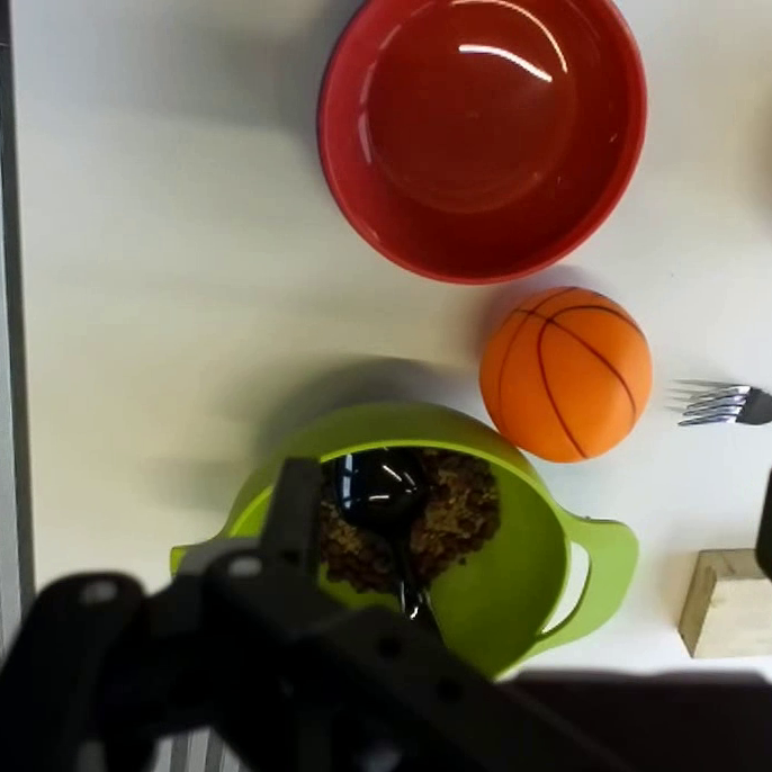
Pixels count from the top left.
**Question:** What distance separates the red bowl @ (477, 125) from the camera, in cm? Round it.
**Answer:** Its depth is about 40 centimeters.

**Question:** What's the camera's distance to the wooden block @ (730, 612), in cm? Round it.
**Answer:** Somewhere near 55 centimeters.

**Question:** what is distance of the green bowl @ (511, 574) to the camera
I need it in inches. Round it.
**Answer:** That's 19 inches.

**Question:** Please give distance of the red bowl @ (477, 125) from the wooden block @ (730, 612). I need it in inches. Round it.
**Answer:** They're about 14 inches apart.

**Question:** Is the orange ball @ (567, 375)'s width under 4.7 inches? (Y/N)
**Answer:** Y

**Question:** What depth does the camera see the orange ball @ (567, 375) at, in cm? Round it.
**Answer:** The orange ball @ (567, 375) sits about 39 centimeters away.

